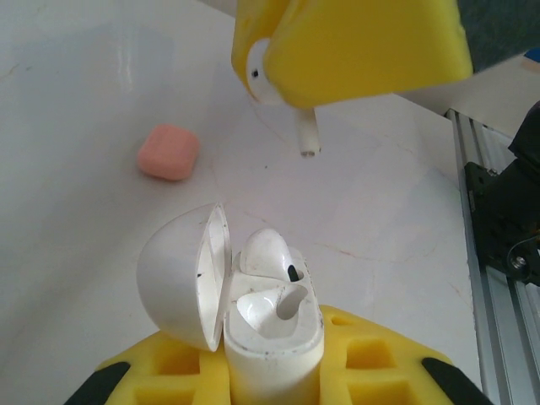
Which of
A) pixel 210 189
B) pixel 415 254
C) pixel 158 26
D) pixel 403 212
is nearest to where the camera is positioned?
pixel 210 189

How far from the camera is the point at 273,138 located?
1.228 feet

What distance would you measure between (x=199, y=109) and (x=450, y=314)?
0.316m

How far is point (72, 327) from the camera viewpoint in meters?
0.181

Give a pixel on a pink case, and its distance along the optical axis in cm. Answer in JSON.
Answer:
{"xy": [170, 152], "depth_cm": 27.5}

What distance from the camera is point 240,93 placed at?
426 mm

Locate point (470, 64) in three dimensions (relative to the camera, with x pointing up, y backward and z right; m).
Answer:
(0.027, -0.065, 0.040)

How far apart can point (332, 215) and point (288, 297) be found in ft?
0.807

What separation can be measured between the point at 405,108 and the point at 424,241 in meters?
0.318

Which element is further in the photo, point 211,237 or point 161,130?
point 161,130

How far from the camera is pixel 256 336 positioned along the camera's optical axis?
6.1cm

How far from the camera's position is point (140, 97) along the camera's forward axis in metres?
0.353

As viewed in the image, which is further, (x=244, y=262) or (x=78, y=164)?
(x=78, y=164)

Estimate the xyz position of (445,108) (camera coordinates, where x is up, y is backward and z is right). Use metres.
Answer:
(0.180, -0.643, 0.342)

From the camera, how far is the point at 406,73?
6.6 centimetres

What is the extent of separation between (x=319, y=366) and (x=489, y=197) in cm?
40.1

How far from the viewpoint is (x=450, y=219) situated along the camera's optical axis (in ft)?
1.208

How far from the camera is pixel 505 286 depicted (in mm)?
318

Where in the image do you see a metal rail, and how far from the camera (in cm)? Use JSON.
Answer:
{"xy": [500, 314], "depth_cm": 28.9}
